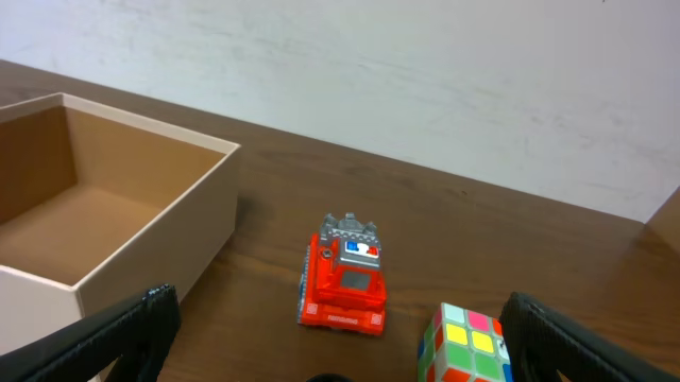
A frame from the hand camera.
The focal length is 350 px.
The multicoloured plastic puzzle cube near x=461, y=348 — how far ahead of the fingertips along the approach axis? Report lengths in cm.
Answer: Still 9.1 cm.
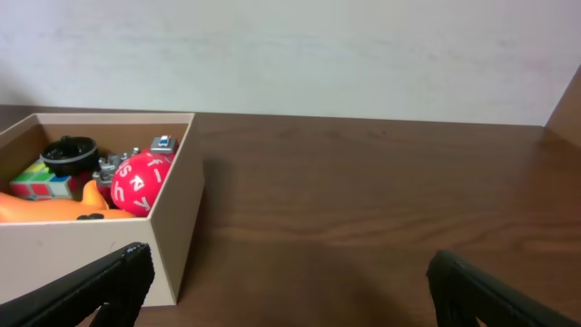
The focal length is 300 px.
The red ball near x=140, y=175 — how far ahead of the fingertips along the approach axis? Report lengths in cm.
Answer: Still 16.9 cm.
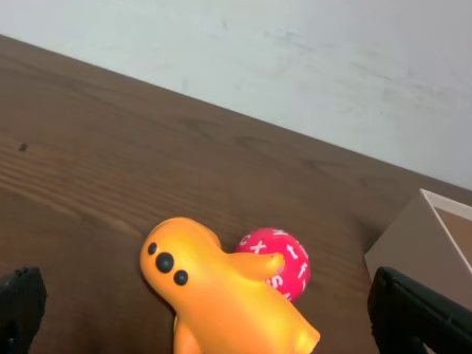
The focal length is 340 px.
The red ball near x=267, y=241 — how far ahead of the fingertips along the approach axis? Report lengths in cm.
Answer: Still 15.0 cm.
